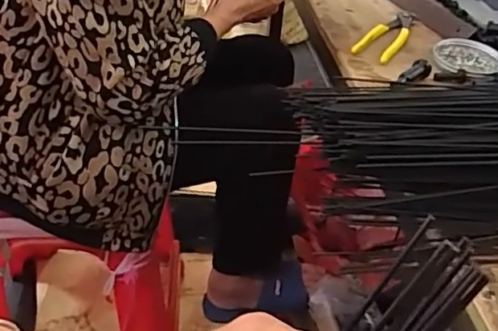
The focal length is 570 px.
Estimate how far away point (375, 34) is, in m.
0.820
